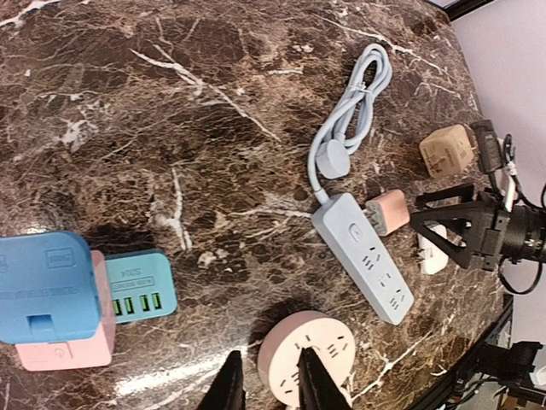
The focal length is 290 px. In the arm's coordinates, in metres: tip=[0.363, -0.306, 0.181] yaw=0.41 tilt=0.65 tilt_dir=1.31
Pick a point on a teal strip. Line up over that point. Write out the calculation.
Teal strip: pixel (141, 286)
Where the gripper would land: (189, 283)
Offset right in the image ≈ -0.043 m
Offset up in the image ≈ 0.004 m
Image right, in the arm's axes = (cos(yaw), sin(yaw)) = (cos(0.41), sin(0.41)) = (0.917, 0.399)
Image up, in the arm's axes = (-sin(yaw), cos(yaw)) = (-0.399, 0.917)
Move = offset right * image right + offset up * image up = -0.043 * (0.917, 0.399) + 0.004 * (-0.399, 0.917) = (-0.041, -0.013) m
Goal = tip + move = (0.363, -0.306) + (-0.041, -0.013) = (0.322, -0.319) m
Distance to move = sqrt((-0.041)^2 + (-0.013)^2) = 0.043 m
Lined up before the move (within 0.02 m)? 0.043 >= 0.02, so no
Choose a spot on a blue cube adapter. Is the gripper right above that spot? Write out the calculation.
Blue cube adapter: pixel (43, 286)
Where the gripper would land: (189, 283)
Offset right in the image ≈ -0.092 m
Offset up in the image ≈ 0.019 m
Image right, in the arm's axes = (cos(yaw), sin(yaw)) = (cos(0.41), sin(0.41)) = (0.917, 0.399)
Image up, in the arm's axes = (-sin(yaw), cos(yaw)) = (-0.399, 0.917)
Move = offset right * image right + offset up * image up = -0.092 * (0.917, 0.399) + 0.019 * (-0.399, 0.917) = (-0.092, -0.019) m
Goal = tip + move = (0.363, -0.306) + (-0.092, -0.019) = (0.271, -0.325) m
Distance to move = sqrt((-0.092)^2 + (-0.019)^2) = 0.094 m
Lined up (within 0.02 m)? 0.094 >= 0.02, so no
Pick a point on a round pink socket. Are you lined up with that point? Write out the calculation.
Round pink socket: pixel (333, 342)
Where the gripper would land: (189, 283)
Offset right in the image ≈ 0.130 m
Offset up in the image ≈ -0.069 m
Image right, in the arm's axes = (cos(yaw), sin(yaw)) = (cos(0.41), sin(0.41)) = (0.917, 0.399)
Image up, in the arm's axes = (-sin(yaw), cos(yaw)) = (-0.399, 0.917)
Move = offset right * image right + offset up * image up = 0.130 * (0.917, 0.399) + (-0.069) * (-0.399, 0.917) = (0.147, -0.011) m
Goal = tip + move = (0.363, -0.306) + (0.147, -0.011) = (0.510, -0.317) m
Distance to move = sqrt(0.147^2 + (-0.011)^2) = 0.147 m
Lined up (within 0.02 m)? 0.147 >= 0.02, so no
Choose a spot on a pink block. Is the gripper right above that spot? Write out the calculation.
Pink block: pixel (72, 350)
Where the gripper would land: (189, 283)
Offset right in the image ≈ -0.086 m
Offset up in the image ≈ -0.022 m
Image right, in the arm's axes = (cos(yaw), sin(yaw)) = (cos(0.41), sin(0.41)) = (0.917, 0.399)
Image up, in the arm's axes = (-sin(yaw), cos(yaw)) = (-0.399, 0.917)
Move = offset right * image right + offset up * image up = -0.086 * (0.917, 0.399) + (-0.022) * (-0.399, 0.917) = (-0.070, -0.054) m
Goal = tip + move = (0.363, -0.306) + (-0.070, -0.054) = (0.293, -0.360) m
Distance to move = sqrt((-0.070)^2 + (-0.054)^2) = 0.088 m
Lined up (within 0.02 m)? 0.088 >= 0.02, so no
